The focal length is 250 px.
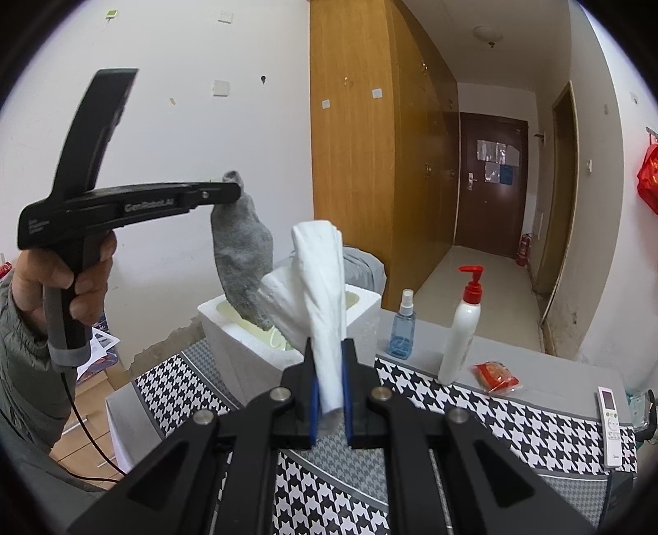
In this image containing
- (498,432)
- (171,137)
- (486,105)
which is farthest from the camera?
(486,105)

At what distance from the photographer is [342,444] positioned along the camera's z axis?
28.3 centimetres

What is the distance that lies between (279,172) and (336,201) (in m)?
0.418

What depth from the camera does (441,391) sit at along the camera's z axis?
34.9cm

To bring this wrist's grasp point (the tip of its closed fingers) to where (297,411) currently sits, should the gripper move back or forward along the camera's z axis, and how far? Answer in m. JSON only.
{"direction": "back", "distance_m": 0.058}

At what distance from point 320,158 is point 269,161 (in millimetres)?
382

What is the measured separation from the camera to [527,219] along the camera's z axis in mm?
2664

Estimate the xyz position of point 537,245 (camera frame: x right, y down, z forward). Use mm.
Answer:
(2526, -422, 2267)

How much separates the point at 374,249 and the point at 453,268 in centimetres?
167.0

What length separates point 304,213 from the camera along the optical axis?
1.639 m

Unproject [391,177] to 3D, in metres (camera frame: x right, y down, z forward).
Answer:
(0.346, -0.570, 1.298)

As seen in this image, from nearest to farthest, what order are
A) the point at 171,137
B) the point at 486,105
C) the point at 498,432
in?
the point at 498,432 < the point at 171,137 < the point at 486,105

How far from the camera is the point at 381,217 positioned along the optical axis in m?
1.431

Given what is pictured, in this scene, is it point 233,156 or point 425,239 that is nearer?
point 233,156

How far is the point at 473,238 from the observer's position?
129.72 inches

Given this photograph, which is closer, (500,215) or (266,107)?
(266,107)

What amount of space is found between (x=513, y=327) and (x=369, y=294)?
1966mm

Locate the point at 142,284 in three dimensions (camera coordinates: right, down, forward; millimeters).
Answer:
(-827, 21, 890)

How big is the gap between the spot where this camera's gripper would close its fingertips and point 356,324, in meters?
0.153

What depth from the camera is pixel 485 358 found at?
40.4 centimetres

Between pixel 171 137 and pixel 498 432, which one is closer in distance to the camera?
pixel 498 432

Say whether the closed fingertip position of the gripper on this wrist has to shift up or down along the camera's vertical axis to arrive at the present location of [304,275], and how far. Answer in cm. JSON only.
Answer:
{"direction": "up", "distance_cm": 3.9}

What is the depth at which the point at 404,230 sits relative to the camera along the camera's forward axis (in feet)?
5.222

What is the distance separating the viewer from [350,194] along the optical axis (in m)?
1.495

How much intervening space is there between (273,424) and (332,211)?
5.366 ft

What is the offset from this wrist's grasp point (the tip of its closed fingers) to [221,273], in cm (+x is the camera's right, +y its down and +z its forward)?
(-10.5, -4.3, 9.9)

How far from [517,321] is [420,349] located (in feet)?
6.215
